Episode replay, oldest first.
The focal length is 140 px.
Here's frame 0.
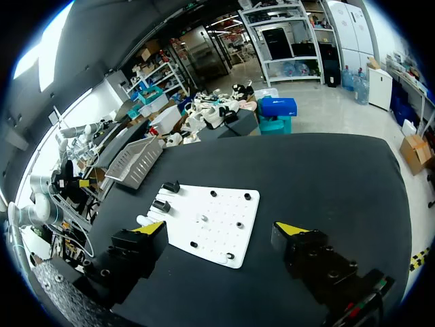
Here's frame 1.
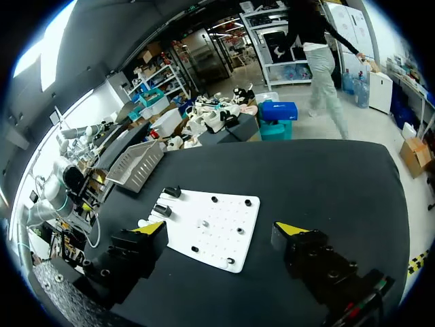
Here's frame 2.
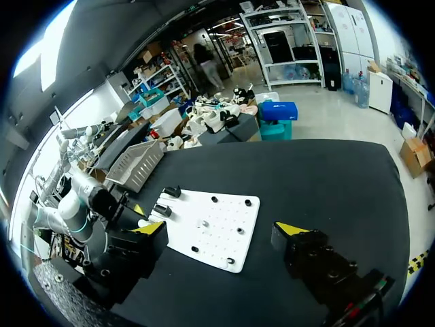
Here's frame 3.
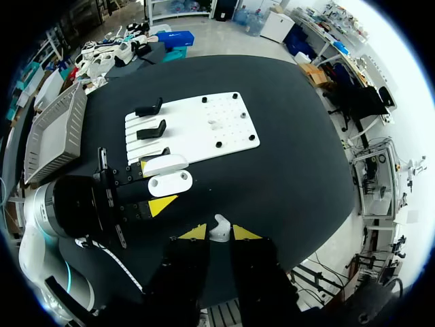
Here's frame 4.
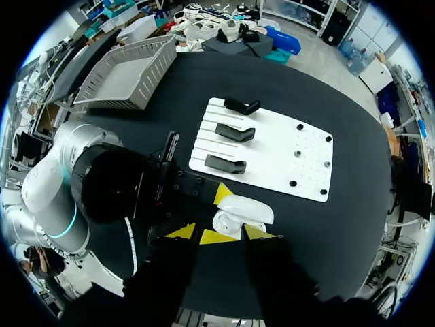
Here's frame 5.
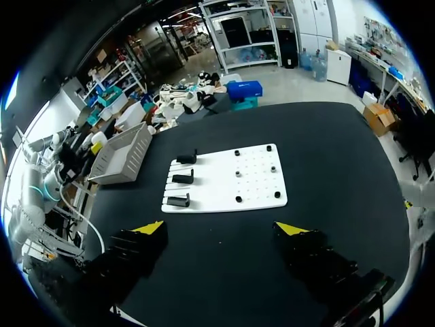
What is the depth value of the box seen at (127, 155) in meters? 0.404 metres
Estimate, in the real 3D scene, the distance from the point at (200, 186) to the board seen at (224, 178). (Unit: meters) 0.061 metres
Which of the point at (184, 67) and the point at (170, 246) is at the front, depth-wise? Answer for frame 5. the point at (170, 246)
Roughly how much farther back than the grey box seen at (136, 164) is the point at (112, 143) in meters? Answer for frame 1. 1.237 metres
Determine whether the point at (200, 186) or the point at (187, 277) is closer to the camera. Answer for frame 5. the point at (187, 277)
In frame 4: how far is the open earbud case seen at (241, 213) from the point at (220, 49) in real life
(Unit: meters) 0.674 metres
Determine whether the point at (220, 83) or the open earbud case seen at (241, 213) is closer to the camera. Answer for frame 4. the open earbud case seen at (241, 213)
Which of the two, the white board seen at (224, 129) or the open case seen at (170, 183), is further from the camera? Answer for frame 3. the white board
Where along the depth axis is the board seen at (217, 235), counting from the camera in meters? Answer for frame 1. 0.267 metres
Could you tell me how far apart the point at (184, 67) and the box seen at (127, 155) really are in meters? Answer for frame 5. 5.104 metres
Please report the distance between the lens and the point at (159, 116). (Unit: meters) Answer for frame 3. 0.292 metres
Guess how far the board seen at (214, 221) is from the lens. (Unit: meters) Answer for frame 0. 0.288 metres
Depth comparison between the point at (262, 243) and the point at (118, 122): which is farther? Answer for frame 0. the point at (118, 122)
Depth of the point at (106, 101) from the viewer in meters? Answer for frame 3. 0.281 metres
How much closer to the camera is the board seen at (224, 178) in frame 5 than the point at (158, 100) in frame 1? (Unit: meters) 1.968 metres
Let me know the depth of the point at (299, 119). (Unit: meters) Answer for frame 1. 1.592 metres
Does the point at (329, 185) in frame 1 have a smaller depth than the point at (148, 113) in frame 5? yes
